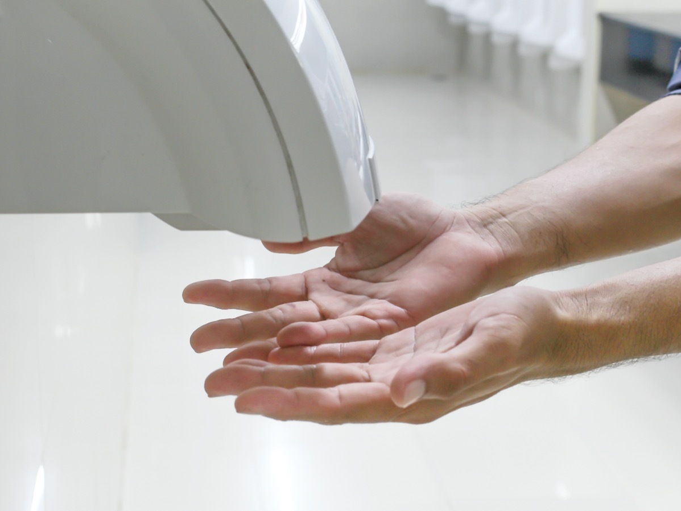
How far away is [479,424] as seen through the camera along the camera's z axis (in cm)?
131

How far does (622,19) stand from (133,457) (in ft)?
5.88

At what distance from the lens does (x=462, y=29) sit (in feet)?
13.8

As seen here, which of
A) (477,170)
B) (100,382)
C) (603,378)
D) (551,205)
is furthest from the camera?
(477,170)

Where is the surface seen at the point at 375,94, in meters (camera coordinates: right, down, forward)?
(0.17, -0.76, 3.67)

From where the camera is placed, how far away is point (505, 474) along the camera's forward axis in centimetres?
118

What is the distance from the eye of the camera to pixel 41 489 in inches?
27.3

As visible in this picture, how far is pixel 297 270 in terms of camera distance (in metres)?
1.87

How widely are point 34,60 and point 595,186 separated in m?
0.71

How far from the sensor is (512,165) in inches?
103

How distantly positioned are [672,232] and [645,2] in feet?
5.76

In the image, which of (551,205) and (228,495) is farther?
(228,495)

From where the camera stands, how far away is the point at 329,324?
2.11 feet

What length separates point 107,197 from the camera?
0.34 meters

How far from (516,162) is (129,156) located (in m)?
2.43

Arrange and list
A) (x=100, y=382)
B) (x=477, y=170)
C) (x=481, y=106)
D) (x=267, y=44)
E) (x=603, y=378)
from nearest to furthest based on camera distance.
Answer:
(x=267, y=44) → (x=100, y=382) → (x=603, y=378) → (x=477, y=170) → (x=481, y=106)

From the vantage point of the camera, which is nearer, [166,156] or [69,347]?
[166,156]

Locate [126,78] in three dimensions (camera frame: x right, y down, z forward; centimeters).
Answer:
(-9, -7, 32)

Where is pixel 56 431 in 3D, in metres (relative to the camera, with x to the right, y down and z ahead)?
(-0.28, 0.18, 0.78)

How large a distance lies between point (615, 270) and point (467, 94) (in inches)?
81.1

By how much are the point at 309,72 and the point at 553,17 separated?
2.74 meters

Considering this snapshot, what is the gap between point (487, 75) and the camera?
4027 mm

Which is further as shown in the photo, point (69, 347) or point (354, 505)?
point (354, 505)
